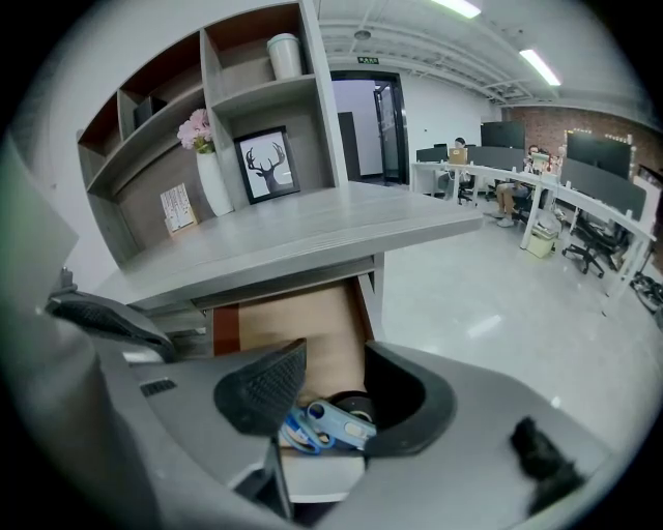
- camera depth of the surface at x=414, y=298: 91.3 centimeters
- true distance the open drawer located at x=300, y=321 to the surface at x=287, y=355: 12.1 centimeters
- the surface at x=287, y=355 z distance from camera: 7.9 centimeters
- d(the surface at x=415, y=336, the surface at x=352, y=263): 77.2 centimeters
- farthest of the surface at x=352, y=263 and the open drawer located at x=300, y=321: the open drawer located at x=300, y=321
